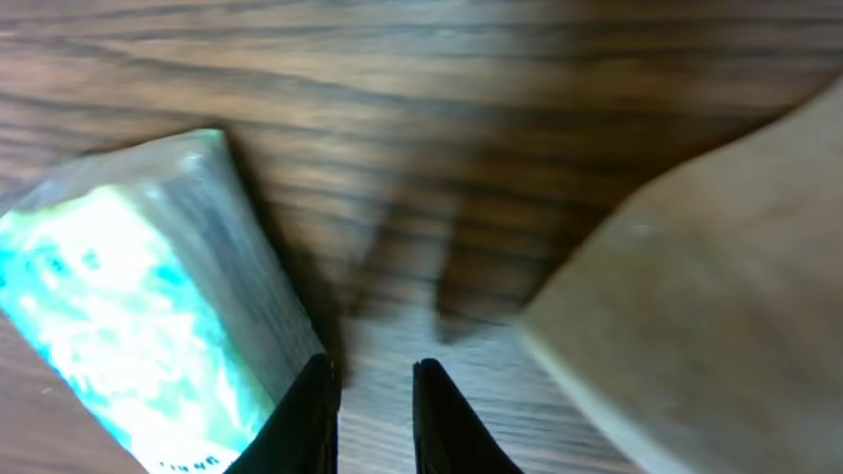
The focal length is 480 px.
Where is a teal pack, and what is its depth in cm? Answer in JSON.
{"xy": [126, 310], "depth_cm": 8.8}
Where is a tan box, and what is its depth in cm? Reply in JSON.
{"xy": [720, 296], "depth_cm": 8.0}
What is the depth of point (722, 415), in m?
0.089
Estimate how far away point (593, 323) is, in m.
0.089
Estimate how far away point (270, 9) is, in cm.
7.7
